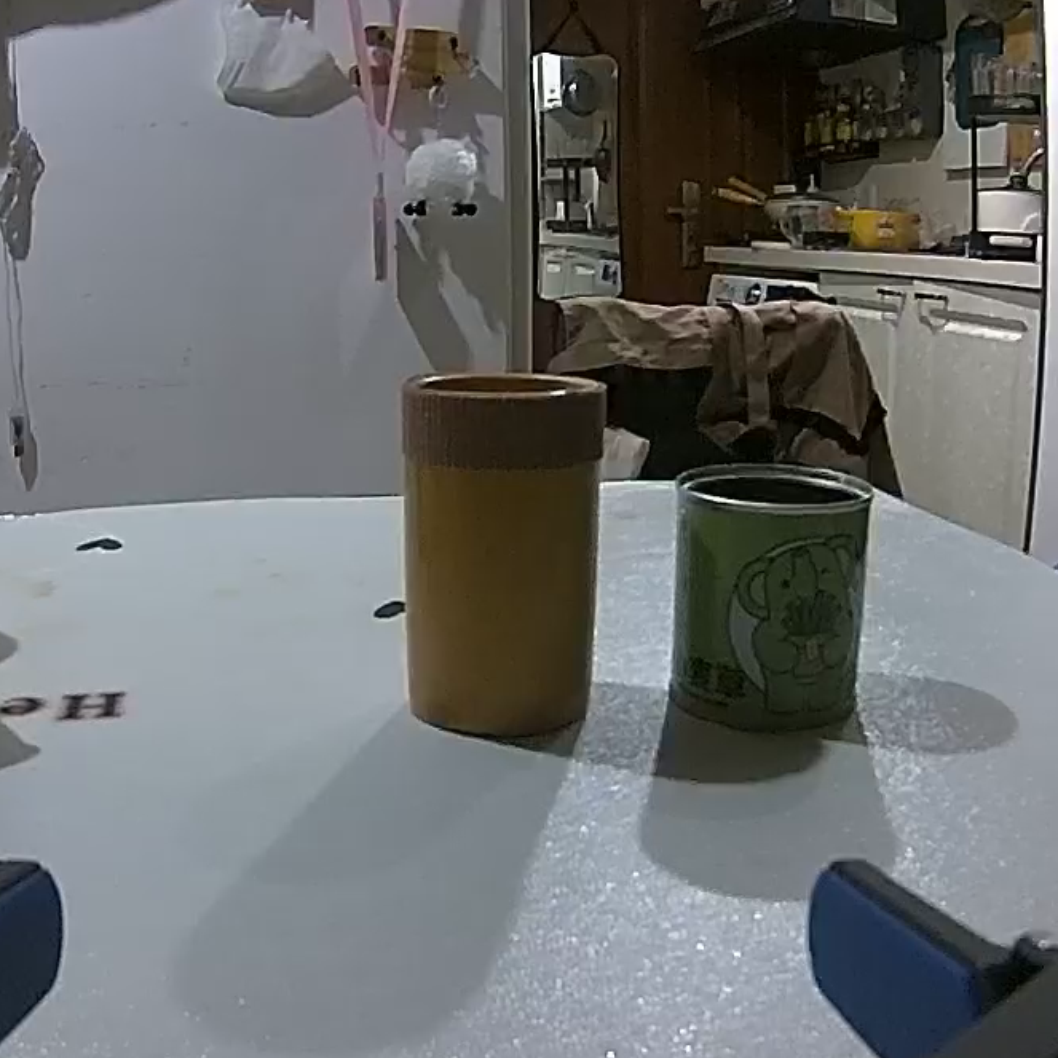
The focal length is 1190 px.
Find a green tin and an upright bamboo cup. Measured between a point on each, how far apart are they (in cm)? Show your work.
Green tin: at (773, 597), depth ~ 40.5 cm
Upright bamboo cup: at (505, 549), depth ~ 40.6 cm
Gap in the image plane ~ 9.6 cm
Depth gap = 40.6 - 40.5 = 0.1 cm
Distance = sqrt(gap in the image plane**2 + depth gap**2) = sqrt(9.6**2 + 0.1**2) = 9.6 cm
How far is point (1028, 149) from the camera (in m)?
2.503
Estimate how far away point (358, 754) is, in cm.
40.6
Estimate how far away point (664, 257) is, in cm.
353.9
